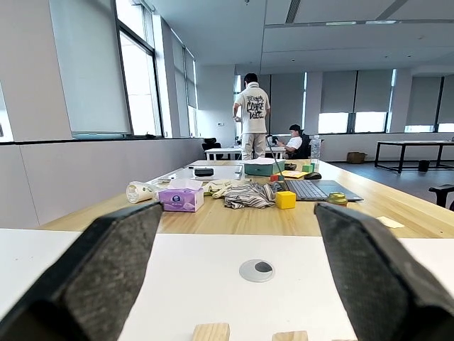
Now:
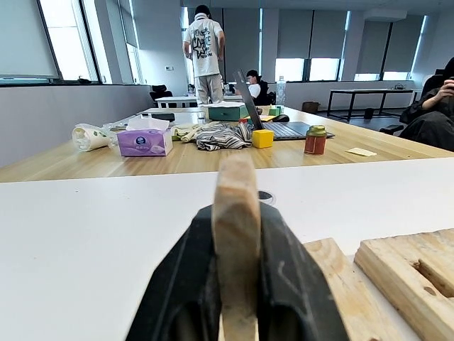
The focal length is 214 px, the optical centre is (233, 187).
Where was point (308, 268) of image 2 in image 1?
on the gripper
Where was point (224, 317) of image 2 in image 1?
out of view
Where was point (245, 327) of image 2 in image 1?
out of view
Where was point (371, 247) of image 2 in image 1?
out of view
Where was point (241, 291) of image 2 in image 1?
out of view
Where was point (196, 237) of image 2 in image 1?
on the gripper
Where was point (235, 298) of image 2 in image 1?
out of view
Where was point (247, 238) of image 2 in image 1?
out of view
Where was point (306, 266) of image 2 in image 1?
on the gripper
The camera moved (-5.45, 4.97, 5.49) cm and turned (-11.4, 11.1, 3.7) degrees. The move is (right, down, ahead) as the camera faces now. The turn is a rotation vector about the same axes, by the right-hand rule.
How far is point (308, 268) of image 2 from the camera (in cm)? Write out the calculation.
Match in image 1: it moves with the camera, so can't triangulate
Depth ~ 5.8 cm
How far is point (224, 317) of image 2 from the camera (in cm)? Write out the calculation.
Match in image 1: out of view, so can't triangulate
Depth ~ 7.0 cm
